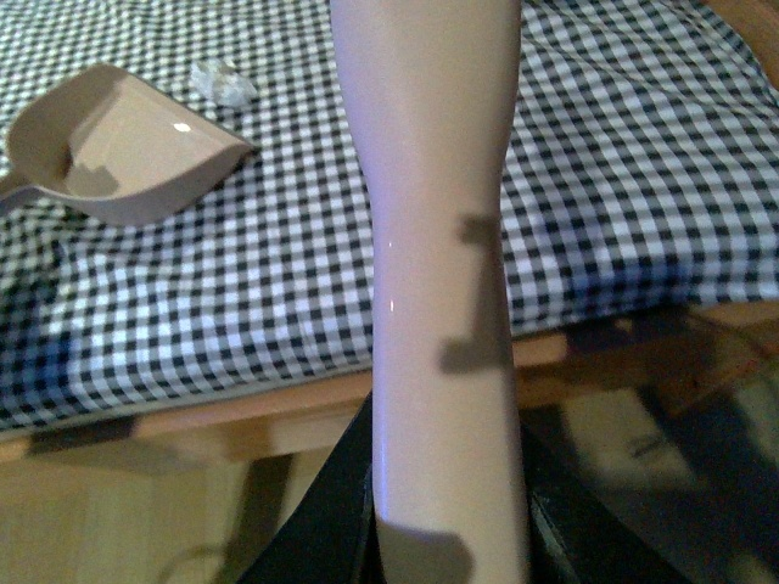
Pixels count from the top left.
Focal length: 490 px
Please tell me how long the small crumpled white paper wad is. Reply in plain English.
Answer:
2.7 inches or so.
What depth does the camera see the pinkish-beige scoop at? Reply in plain English.
Answer:
Approximately 20.8 inches.
Would a 1.1 inches slot accommodate the small crumpled white paper wad widthwise? (Y/N)
Answer:
N
Estimate the true distance between the pinkish-beige scoop seen at column 119, row 146 and the small crumpled white paper wad seen at column 222, row 83. Reply in plain English.
Answer:
Around 5.2 inches.
